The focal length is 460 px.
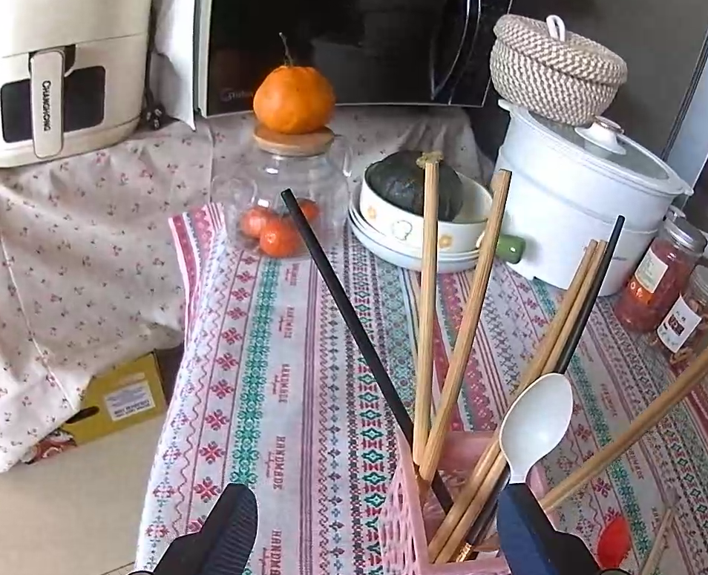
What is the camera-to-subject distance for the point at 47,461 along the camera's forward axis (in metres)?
0.56

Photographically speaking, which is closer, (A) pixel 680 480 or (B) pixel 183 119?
(A) pixel 680 480

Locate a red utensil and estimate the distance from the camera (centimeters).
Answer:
(612,533), 26.9 centimeters

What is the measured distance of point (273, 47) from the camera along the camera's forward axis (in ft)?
1.57

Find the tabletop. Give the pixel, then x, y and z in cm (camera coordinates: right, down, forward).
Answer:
(312, 453), at (-3.0, 11.7, 30.8)

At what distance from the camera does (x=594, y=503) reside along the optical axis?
0.30 metres

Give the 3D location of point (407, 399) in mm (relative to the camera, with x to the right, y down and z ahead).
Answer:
(43, 90, 359)

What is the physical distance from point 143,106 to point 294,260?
310mm

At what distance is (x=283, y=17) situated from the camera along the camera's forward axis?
45.9 centimetres

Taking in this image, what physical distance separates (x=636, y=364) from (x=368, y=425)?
32.8 cm

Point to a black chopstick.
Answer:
(363,349)

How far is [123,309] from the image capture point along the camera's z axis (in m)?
0.60

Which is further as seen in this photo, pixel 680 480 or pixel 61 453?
pixel 61 453

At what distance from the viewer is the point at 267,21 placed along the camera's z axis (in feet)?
1.48

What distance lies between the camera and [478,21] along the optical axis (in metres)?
0.57

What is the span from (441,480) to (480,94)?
0.65 metres

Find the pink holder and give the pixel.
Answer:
[445,559]

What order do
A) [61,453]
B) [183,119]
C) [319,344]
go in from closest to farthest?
[319,344]
[183,119]
[61,453]

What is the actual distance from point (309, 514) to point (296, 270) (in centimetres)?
26.2

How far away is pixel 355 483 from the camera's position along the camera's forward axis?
0.29 meters

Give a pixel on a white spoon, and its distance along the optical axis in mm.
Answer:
(531, 419), 200 mm

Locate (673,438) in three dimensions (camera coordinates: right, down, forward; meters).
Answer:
(0.325, 0.138, 0.360)
